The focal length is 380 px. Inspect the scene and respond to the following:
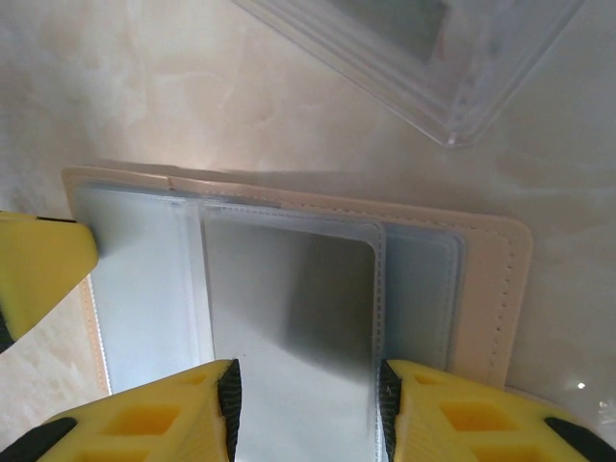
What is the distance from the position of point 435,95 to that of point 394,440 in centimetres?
7.6

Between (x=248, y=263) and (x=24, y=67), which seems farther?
(x=24, y=67)

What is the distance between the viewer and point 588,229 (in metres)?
0.07

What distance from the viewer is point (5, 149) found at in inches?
6.64

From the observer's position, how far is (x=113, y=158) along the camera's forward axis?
0.14 m

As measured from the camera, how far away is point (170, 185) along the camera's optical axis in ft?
0.41

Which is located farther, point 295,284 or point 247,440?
point 247,440

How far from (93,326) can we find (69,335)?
0.03 metres

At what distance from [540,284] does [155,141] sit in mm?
116

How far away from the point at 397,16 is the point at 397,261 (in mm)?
55

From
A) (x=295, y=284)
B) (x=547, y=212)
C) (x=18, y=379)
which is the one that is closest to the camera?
(x=547, y=212)

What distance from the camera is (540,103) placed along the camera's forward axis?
7.2cm

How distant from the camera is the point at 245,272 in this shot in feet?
0.39

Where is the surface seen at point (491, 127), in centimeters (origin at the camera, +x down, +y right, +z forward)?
(-2.2, 3.7, 7.7)

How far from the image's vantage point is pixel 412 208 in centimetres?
8.9

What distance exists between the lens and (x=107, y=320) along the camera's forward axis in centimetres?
16.7

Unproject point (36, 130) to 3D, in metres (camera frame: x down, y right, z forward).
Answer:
(-0.043, -0.111, 0.153)

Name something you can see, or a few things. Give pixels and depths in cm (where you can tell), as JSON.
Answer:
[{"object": "clear plastic case", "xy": [433, 67]}, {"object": "grey credit card", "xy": [294, 308], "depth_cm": 11.3}]
